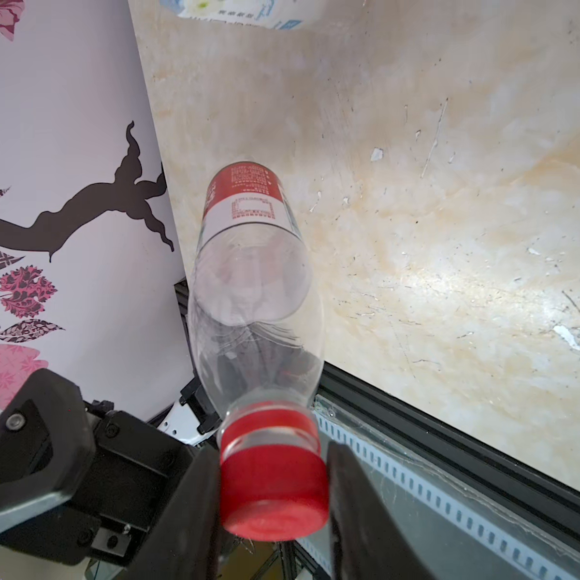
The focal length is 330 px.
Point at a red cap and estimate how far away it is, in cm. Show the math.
Pixel: (275, 480)
Opposite edges: (221, 493), (327, 493)
Size in the image = 327 - 221 = 106 px
Actual size ≈ 2.7 cm
Distance = focal length · actual size / size in the image = 330 · 2.7 / 106 = 8.4 cm
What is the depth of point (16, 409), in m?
0.151
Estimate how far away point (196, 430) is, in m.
0.438
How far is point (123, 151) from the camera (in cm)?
62.5
